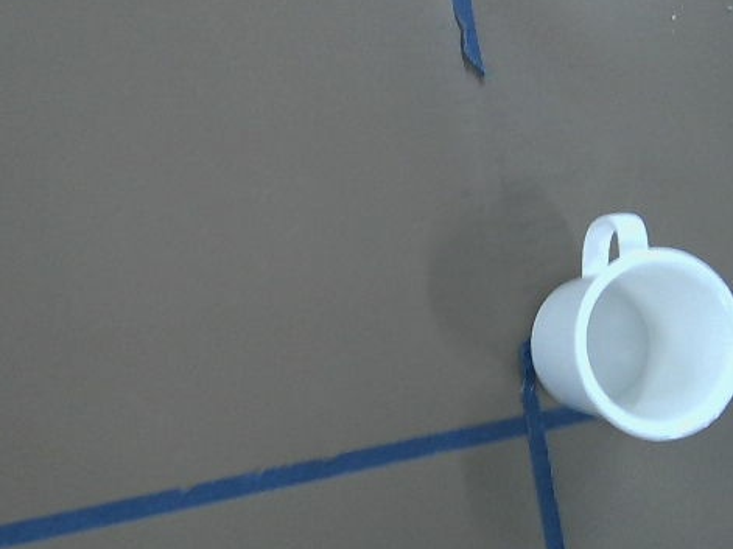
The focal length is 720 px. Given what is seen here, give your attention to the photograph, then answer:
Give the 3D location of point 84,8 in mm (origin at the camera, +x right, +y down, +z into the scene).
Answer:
(-129, -122, 344)

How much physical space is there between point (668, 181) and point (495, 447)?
0.17 m

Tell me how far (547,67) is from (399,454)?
0.21m

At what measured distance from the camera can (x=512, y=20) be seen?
371mm

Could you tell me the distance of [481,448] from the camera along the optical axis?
1.139ft

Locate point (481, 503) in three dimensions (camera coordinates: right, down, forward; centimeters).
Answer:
(5.6, 11.1, 34.4)

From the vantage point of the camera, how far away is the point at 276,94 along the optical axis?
0.35 metres

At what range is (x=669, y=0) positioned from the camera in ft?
1.26

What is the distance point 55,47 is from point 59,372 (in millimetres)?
148

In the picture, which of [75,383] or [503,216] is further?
[503,216]

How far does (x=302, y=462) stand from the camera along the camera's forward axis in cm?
33.6

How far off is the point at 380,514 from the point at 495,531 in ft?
0.19

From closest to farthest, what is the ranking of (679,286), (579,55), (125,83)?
(679,286), (125,83), (579,55)

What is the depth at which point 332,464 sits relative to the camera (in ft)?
1.11

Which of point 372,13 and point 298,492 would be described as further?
point 372,13

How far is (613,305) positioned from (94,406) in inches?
9.77

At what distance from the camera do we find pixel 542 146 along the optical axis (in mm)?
365

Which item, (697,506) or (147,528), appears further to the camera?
(697,506)

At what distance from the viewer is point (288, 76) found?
0.35 meters

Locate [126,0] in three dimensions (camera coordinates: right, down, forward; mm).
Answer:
(-111, -127, 347)

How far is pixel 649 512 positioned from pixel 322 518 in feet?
0.54

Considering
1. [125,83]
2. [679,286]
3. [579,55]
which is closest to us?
[679,286]

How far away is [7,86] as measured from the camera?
1.102 feet
